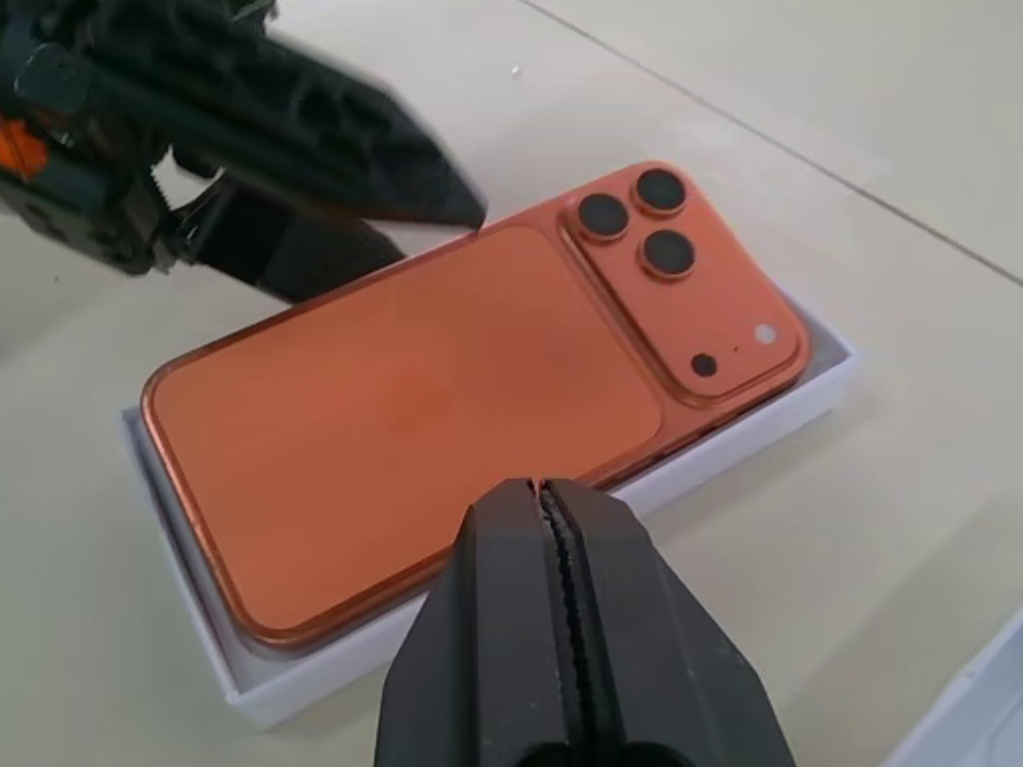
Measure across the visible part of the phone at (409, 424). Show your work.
Physical size ~ 16.1 cm
Endpoints: (191, 526), (754, 264)
Size in the image = sqrt((754 - 191)**2 + (526 - 264)**2) = 621 px
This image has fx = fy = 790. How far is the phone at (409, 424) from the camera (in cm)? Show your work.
Depth = focal length * physical size / size in the image = 790 * 16.1 / 621 = 20.5 cm
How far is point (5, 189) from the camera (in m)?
0.159
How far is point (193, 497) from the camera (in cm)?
17.8
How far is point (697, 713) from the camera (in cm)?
6.0
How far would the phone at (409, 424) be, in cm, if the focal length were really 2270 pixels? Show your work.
Depth = focal length * physical size / size in the image = 2270 * 16.1 / 621 = 58.9 cm
